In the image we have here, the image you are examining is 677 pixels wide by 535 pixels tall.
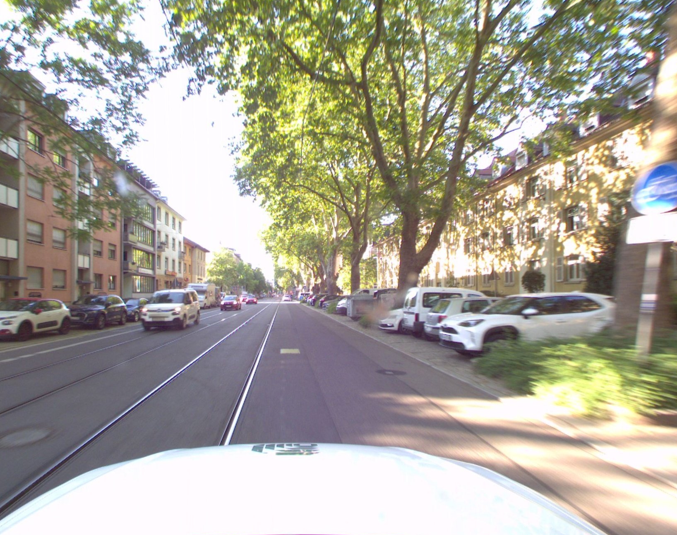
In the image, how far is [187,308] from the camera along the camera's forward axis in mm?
17294

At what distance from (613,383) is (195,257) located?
68.2 m

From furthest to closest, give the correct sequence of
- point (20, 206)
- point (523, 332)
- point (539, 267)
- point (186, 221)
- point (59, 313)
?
1. point (186, 221)
2. point (539, 267)
3. point (20, 206)
4. point (59, 313)
5. point (523, 332)

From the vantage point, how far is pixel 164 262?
51.1 metres

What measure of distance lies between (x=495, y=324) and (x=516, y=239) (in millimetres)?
25333

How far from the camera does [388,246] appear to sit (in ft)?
223

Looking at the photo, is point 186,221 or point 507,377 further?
point 186,221

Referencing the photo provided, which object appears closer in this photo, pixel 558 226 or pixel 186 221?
pixel 558 226

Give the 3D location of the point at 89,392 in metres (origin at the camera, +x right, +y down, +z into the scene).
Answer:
(-3.86, 1.90, 5.60)

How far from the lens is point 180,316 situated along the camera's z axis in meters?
16.5

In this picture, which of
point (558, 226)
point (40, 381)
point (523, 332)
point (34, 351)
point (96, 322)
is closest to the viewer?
point (40, 381)

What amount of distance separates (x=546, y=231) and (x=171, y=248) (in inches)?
1795

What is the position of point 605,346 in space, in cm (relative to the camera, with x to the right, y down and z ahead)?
(380, 116, 645)

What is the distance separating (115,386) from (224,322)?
1480 cm

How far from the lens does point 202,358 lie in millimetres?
8964

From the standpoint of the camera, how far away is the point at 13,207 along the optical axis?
68.1 feet

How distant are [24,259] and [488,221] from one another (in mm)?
34970

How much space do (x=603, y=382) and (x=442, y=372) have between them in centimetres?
326

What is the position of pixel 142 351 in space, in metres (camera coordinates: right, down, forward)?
(-5.32, 2.22, 10.04)

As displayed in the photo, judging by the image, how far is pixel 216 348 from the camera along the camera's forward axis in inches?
424

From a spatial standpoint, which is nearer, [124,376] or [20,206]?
[124,376]

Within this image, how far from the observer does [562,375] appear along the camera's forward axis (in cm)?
602

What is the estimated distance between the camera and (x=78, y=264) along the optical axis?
91.4 feet
